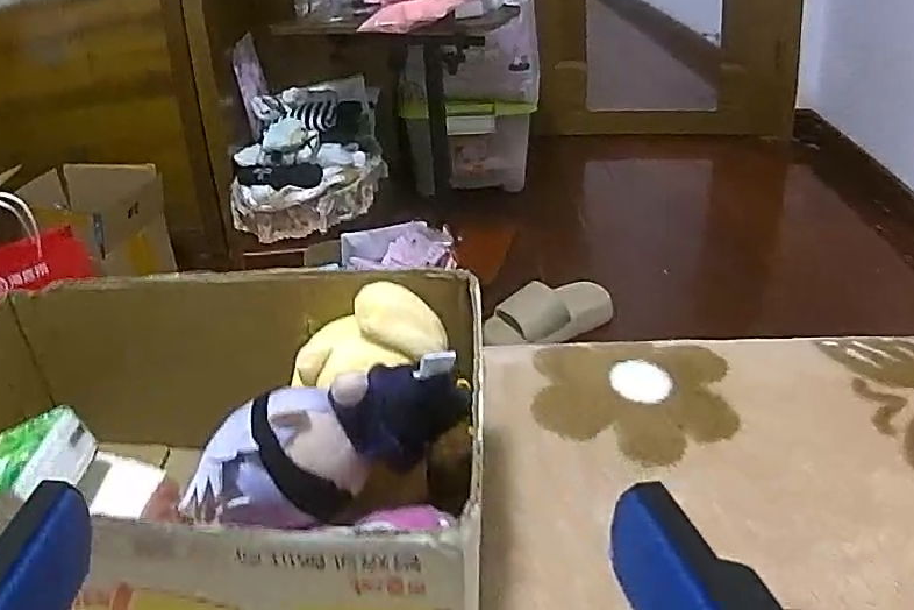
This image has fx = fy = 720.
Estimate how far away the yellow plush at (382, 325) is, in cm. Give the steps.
Actual size ≈ 5.8 cm
Endpoints: (302, 347), (434, 312)
Size in the image = sqrt((434 - 302)^2 + (347 - 312)^2) = 137 px
Depth = focal length * actual size / size in the image = 720 * 5.8 / 137 = 30.5 cm
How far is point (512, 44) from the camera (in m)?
1.41
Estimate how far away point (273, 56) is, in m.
1.50
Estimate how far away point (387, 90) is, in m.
1.55
